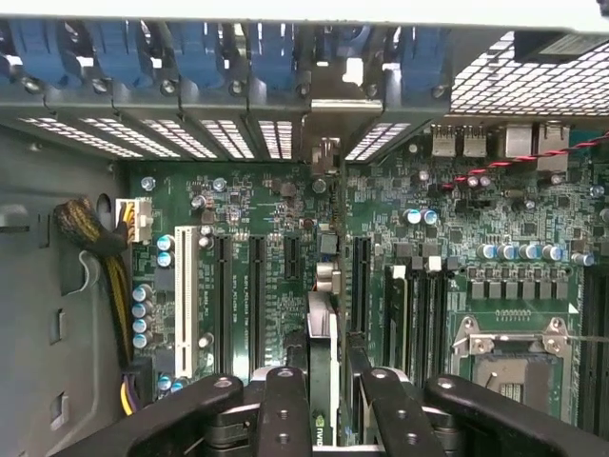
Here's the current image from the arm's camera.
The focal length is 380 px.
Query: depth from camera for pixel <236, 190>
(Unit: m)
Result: 0.223 m
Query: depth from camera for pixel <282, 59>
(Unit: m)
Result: 0.101 m
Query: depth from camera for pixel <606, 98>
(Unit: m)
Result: 0.159 m
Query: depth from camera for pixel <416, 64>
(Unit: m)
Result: 0.102 m
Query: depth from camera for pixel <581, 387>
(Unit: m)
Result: 0.232 m
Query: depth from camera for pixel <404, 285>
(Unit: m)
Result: 0.195 m
